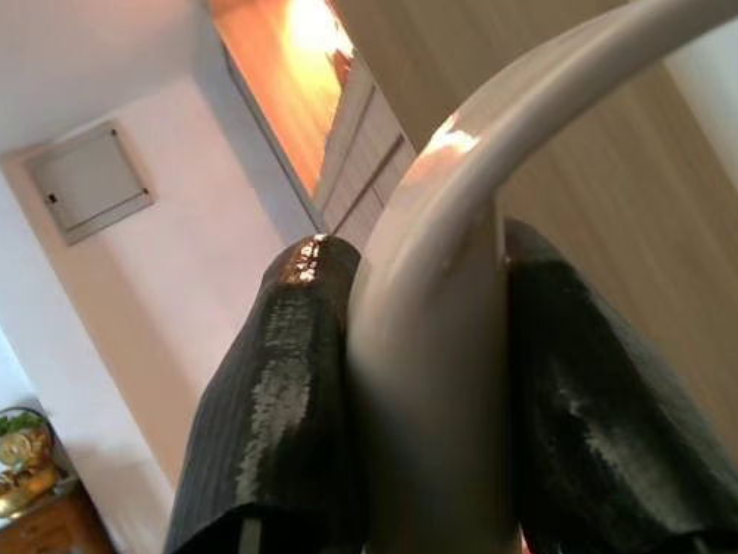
Input: How far from the camera would you say point [363, 28] is? Roughly is fine.
Output: approximately 957 mm
Input: How far from the camera would you say point [447, 523] is? Roughly is fine.
Output: approximately 68 mm
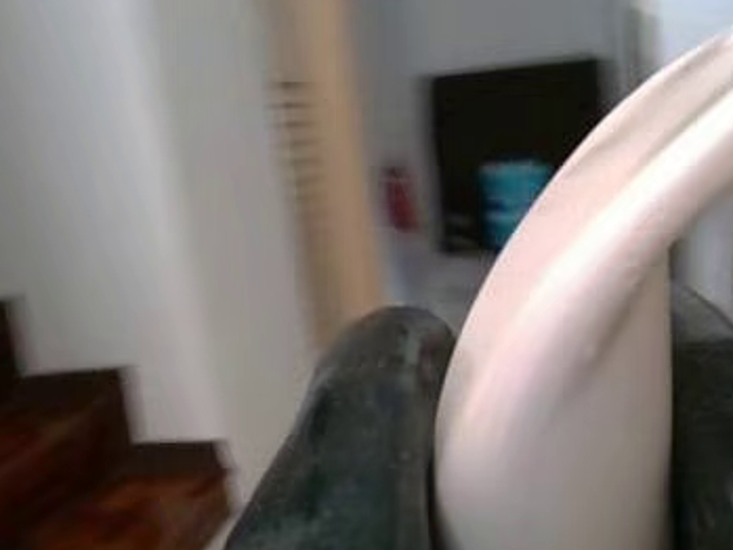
Input: How far from the camera would you say point [425, 477] is? Roughly is fine.
Output: approximately 67 mm
Input: How far from the camera would you say point [442, 548] is? Roughly is fine.
Output: approximately 65 mm
